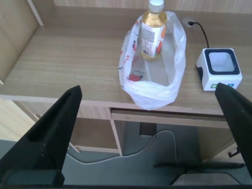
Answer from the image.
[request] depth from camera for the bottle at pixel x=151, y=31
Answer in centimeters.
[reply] 48.9 cm from the camera.
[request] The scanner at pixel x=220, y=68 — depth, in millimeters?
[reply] Looks like 474 mm.
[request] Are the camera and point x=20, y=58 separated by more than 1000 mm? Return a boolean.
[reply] false
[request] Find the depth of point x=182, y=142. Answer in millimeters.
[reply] I'd say 1126 mm.
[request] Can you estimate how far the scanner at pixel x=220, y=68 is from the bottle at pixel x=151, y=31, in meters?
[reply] My estimate is 0.217 m.
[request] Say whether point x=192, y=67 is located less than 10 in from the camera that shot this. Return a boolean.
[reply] false
